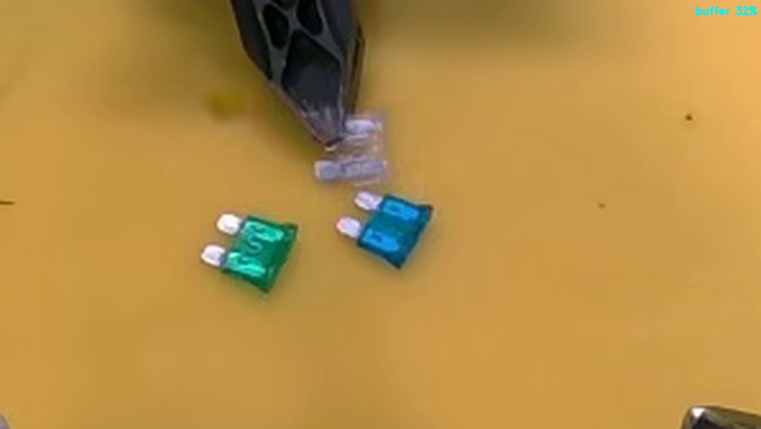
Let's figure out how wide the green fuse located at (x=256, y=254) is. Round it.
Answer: The estimated width of the green fuse located at (x=256, y=254) is 2 centimeters.
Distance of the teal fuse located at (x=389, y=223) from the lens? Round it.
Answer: In this image, the depth of the teal fuse located at (x=389, y=223) is roughly 24 centimeters.
